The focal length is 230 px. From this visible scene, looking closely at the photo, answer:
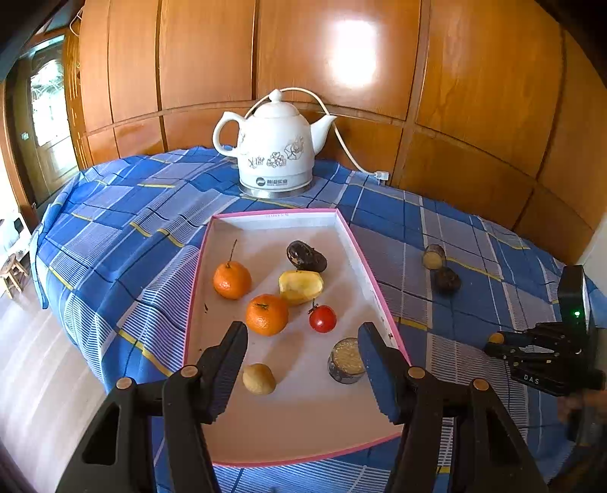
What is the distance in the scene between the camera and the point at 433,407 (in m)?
0.054

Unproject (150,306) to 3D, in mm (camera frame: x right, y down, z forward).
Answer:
(-171, 47, 220)

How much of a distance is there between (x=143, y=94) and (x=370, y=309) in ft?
3.152

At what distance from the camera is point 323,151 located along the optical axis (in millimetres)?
536

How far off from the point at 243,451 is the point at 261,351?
9.7cm

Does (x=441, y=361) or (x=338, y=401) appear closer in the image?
(x=338, y=401)

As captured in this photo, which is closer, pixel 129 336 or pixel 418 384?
pixel 418 384

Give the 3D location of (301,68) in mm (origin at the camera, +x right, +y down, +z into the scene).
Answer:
(-2, -454, 399)

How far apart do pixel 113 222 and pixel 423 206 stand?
0.662 meters

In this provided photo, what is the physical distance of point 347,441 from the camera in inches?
5.85

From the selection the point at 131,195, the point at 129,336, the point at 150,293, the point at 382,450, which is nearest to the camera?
the point at 382,450

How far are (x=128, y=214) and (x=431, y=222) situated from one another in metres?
0.618

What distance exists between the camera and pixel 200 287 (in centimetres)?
23.9

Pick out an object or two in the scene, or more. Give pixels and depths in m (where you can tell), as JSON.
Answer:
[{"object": "kettle", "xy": [271, 148], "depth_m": 0.354}, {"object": "red tomato", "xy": [323, 319], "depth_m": 0.210}, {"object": "tray", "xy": [353, 235]}, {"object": "yellow cut fruit", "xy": [302, 286], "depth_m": 0.231}]

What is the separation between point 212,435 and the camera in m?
0.143

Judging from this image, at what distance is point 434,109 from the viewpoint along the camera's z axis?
1.195ft

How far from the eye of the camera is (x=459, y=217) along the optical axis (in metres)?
0.438

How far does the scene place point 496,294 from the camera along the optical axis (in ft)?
0.930
